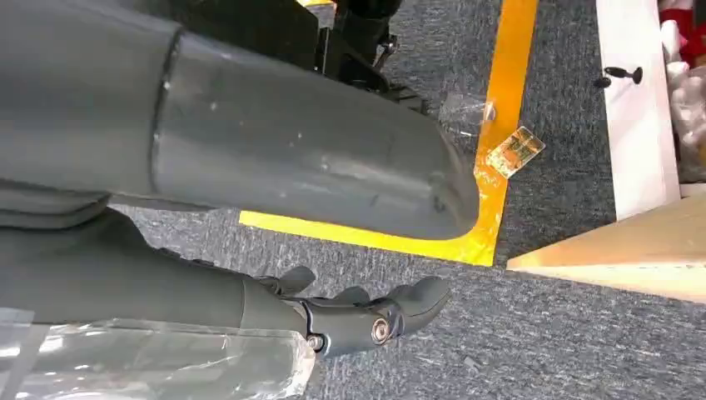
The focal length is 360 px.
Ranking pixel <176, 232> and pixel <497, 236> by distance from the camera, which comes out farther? pixel <176, 232>
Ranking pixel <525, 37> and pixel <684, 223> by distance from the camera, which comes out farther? pixel <525, 37>
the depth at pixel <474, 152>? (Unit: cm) 67
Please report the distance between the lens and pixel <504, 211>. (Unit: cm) 64
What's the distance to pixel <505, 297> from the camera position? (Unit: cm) 62
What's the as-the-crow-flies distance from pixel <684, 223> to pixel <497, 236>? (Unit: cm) 59
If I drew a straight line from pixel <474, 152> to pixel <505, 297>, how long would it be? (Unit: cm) 27
